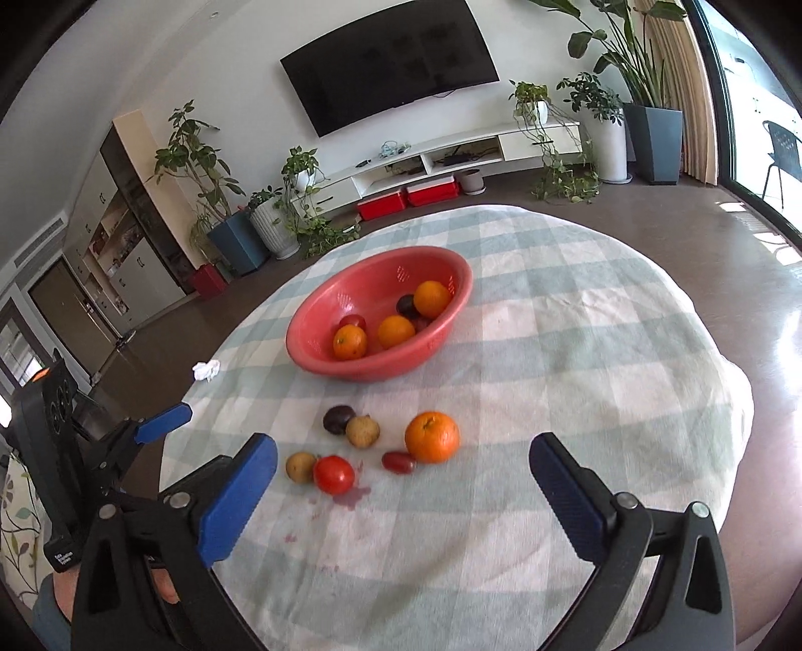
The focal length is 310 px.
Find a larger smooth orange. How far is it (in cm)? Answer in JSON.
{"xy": [432, 432], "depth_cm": 20.2}
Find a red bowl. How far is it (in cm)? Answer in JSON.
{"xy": [371, 286], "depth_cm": 37.5}
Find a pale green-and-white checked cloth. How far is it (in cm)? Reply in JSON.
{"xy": [575, 337], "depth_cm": 24.3}
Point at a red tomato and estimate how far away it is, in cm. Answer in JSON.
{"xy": [332, 473], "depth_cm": 20.9}
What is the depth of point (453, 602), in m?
0.135
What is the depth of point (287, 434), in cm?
28.6
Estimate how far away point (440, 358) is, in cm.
28.4
